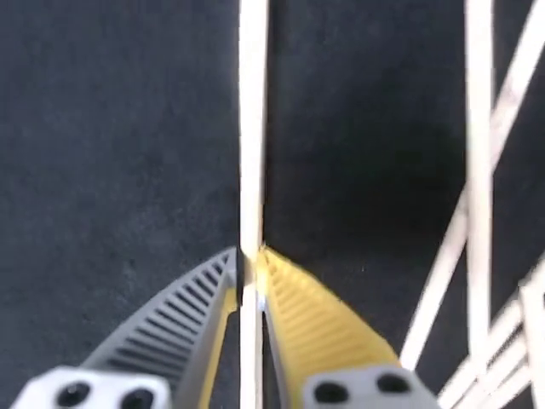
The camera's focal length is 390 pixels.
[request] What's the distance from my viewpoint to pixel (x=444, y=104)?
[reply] about 10.1 centimeters
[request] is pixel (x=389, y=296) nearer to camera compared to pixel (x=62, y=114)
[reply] no
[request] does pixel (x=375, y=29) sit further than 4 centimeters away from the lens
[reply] yes
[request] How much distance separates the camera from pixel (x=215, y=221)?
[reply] about 11.7 centimeters
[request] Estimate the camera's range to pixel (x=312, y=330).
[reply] about 9.4 centimeters
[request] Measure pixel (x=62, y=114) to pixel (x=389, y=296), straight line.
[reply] about 11.2 centimeters
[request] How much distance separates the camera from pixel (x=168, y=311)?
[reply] about 9.7 centimeters
